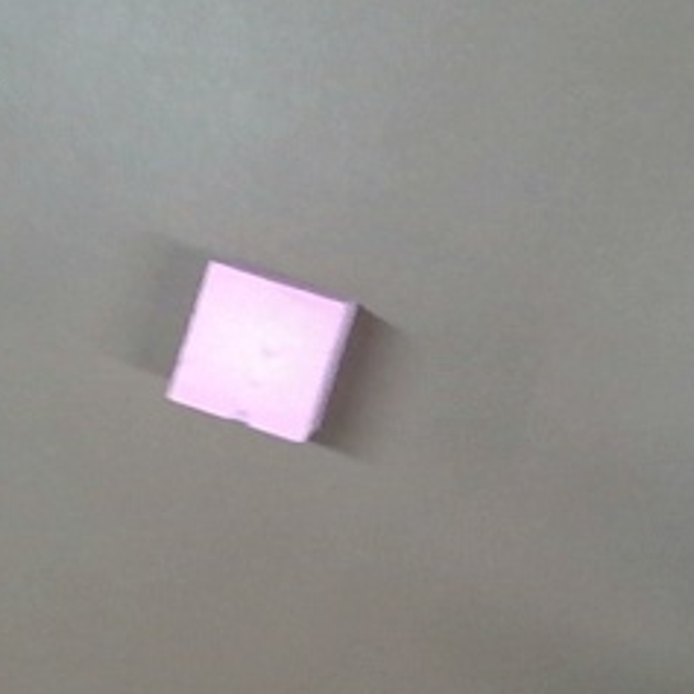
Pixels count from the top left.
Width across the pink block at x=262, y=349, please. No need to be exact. I'd say 0.06 meters.
